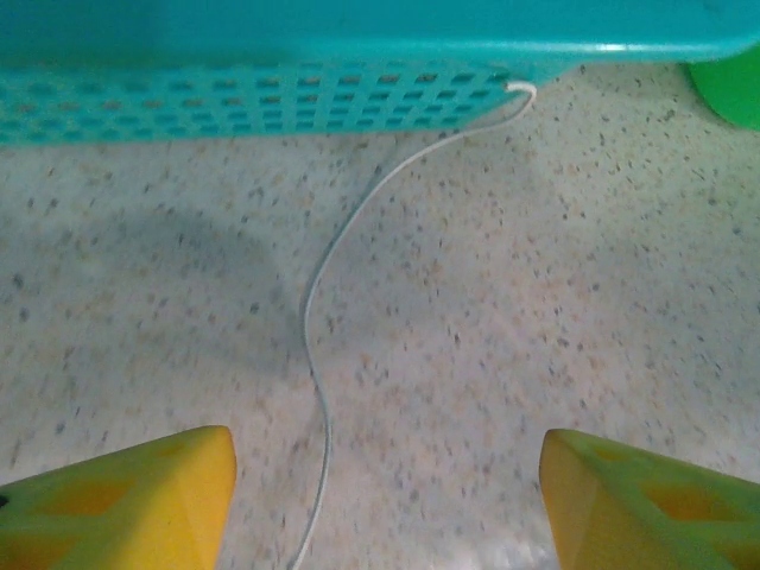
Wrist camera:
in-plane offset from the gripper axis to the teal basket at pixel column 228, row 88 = left: 4.2 cm; up: 6.4 cm
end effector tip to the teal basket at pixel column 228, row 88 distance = 9.9 cm
